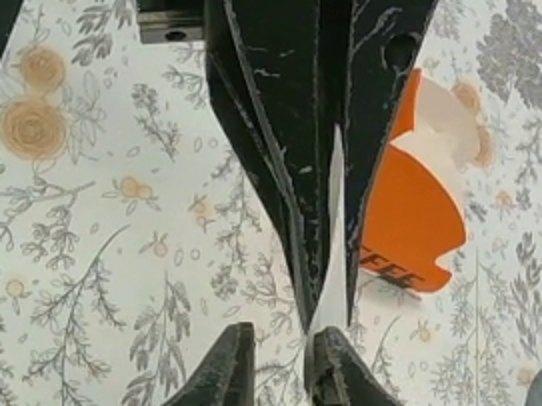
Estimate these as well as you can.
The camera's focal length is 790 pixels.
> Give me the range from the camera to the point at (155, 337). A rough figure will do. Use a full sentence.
The point at (155, 337) lies at roughly 46 centimetres from the camera.
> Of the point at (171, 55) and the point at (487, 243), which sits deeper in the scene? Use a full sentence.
In this photo, of the point at (171, 55) and the point at (487, 243), the more distant one is the point at (487, 243).
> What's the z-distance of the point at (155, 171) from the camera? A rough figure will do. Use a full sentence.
The range from the camera to the point at (155, 171) is 49 centimetres.
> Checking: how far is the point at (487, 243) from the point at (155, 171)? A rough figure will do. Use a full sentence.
The point at (487, 243) and the point at (155, 171) sit about 27 centimetres from each other.
